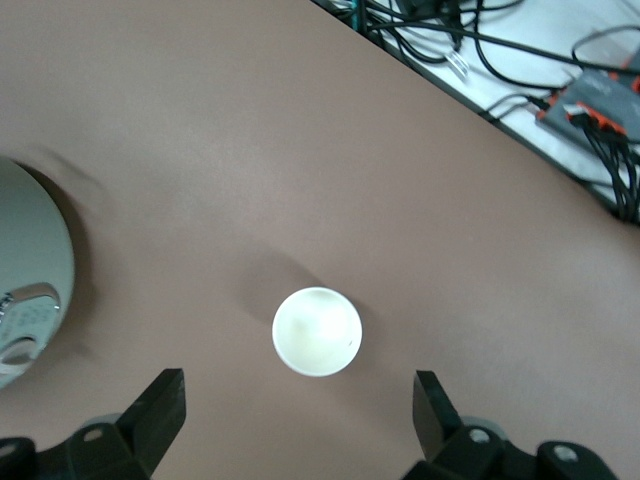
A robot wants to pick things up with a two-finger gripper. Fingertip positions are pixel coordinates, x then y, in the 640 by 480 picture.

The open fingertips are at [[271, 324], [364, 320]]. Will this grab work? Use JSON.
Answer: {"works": true}

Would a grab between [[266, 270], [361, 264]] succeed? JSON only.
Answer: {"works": false, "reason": "slips"}

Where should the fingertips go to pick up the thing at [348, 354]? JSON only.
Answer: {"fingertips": [[270, 321], [364, 324]]}

